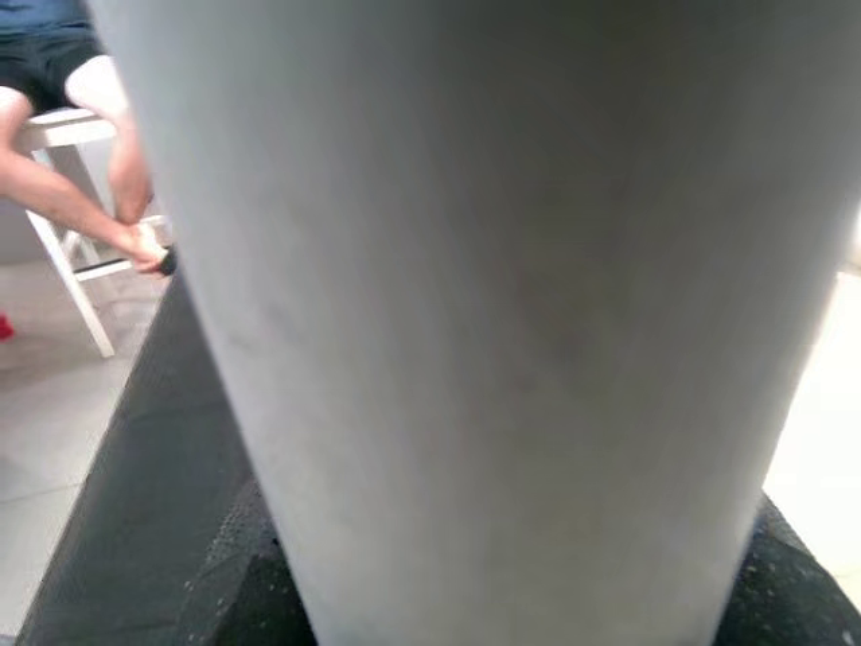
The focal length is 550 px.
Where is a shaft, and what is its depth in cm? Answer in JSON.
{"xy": [498, 296], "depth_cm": 4.2}
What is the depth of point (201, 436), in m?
0.325
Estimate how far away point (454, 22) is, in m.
0.033
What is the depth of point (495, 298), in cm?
4.2
